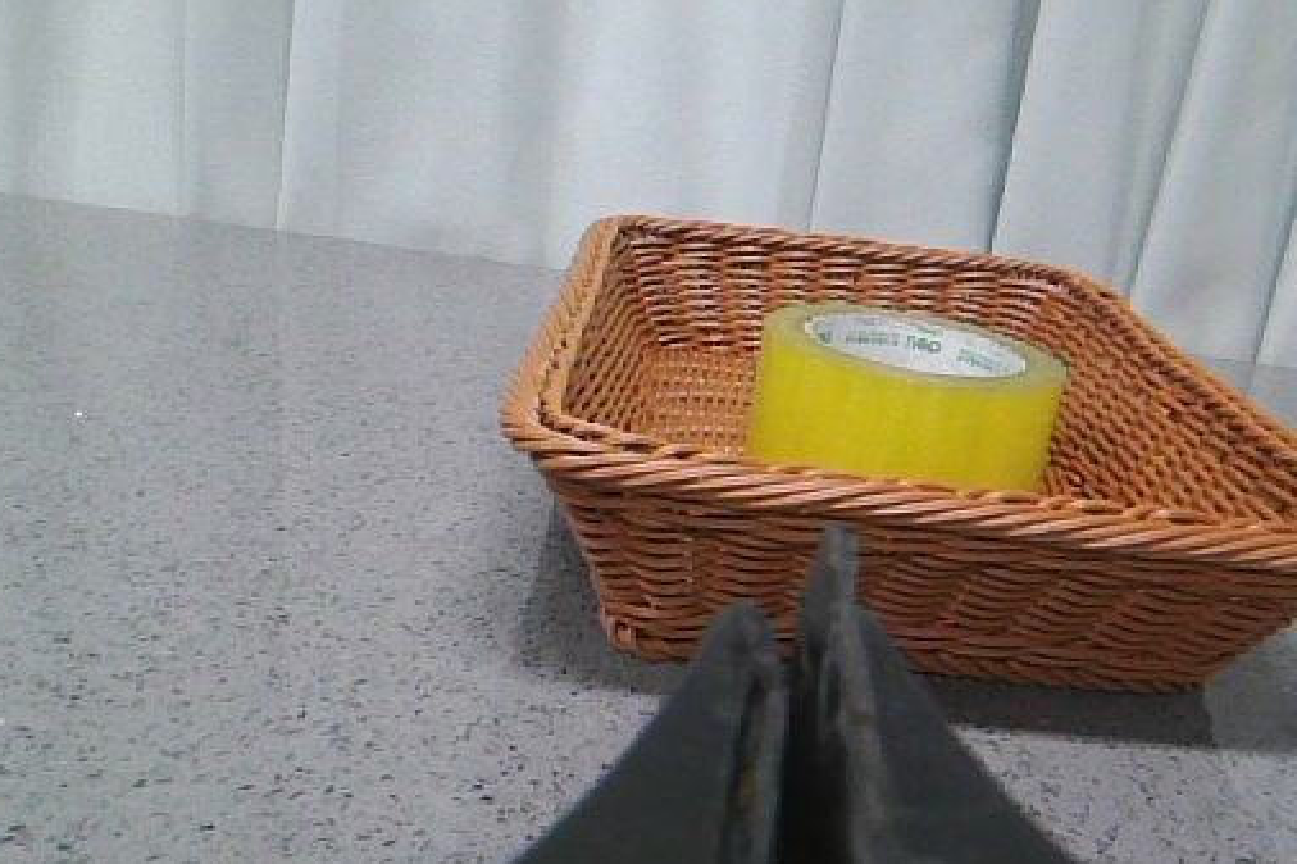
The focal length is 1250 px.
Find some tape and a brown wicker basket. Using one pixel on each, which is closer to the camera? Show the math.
Tape: pixel (870, 390), depth ≈ 40.9 cm
Brown wicker basket: pixel (1190, 526), depth ≈ 30.7 cm
Depths: 30.7 < 40.9
Answer: brown wicker basket
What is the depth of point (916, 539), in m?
0.303
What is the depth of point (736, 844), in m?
0.079
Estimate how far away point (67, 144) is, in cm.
73.8
